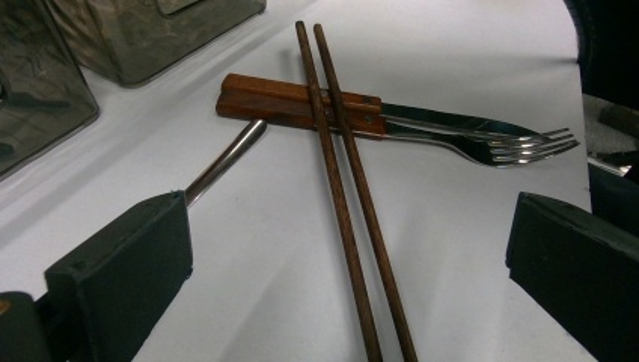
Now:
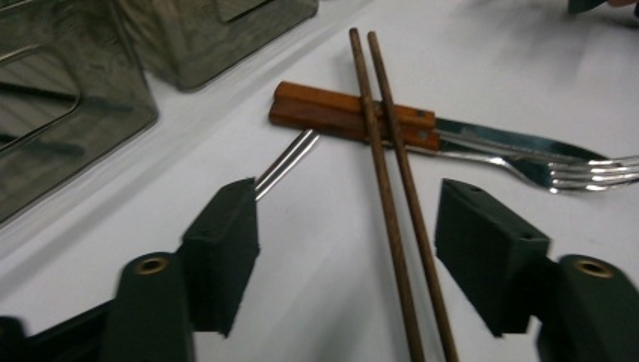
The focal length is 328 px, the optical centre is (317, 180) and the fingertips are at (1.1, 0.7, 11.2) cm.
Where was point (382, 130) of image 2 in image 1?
[329, 117]
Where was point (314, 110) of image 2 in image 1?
[262, 100]
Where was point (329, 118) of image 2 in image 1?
[277, 107]
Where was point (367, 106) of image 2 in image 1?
[314, 94]
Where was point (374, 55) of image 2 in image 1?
[320, 46]
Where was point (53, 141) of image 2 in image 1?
out of view
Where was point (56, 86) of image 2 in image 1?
out of view
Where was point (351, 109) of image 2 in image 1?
[299, 98]
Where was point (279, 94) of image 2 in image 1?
[226, 85]
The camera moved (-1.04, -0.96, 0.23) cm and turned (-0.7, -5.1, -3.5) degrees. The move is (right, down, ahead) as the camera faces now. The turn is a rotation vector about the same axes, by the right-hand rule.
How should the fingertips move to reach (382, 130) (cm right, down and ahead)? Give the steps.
Same point in image 1: (329, 117)
Lens distortion: small
With the camera's turn undone = (329, 117) rotated by (0.7, 5.1, 3.5) degrees = (362, 114)
Disparity in x = 362 - 382 = -20 px
Pixels from centre = 362 - 317 = 45 px
Depth = (focal length · move right - pixels from centre · move ahead) / disparity = (328 · (-1.04) - 45 · 0.23) / (-20) = (-341.12 - 10.35) / (-20) = -351.47 / (-20) = 17.6 cm
Right of the camera = (x - centre x) · depth / focal length = (382 - 317) · 17.6 / 328 = 3.5 cm
Down from the camera = (y - centre y) · depth / focal length = (130 - 180) · 17.6 / 328 = -2.7 cm
From the fingertips = (right, down, depth) - fingertips = (3.5, -2.7, 17.6) - (1.1, 0.7, 11.2) = (2.4, -3.4, 6.4) cm
Would closing now pinch that exact spot? no
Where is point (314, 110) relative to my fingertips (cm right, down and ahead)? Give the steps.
Same point in image 1: (262, 100)
Lens distortion: small
With the camera's turn undone = (262, 100) rotated by (0.7, 5.1, 3.5) degrees = (297, 94)
Disparity in x = 297 - 314 = -17 px
Pixels from centre = 297 - 317 = -20 px
Depth = (focal length · move right - pixels from centre · move ahead) / disparity = (328 · (-1.04) - (-20) · 0.23) / (-17) = (-341.12 - (-4.6)) / (-17) = -336.52 / (-17) = 19.8 cm
Right of the camera = (x - centre x) · depth / focal length = (314 - 317) · 19.8 / 328 = -0.2 cm
Down from the camera = (y - centre y) · depth / focal length = (110 - 180) · 19.8 / 328 = -4.2 cm
From the fingertips = (right, down, depth) - fingertips = (-0.2, -4.2, 19.8) - (1.1, 0.7, 11.2) = (-1.3, -4.9, 8.6) cm
Would closing now pinch that exact spot? no
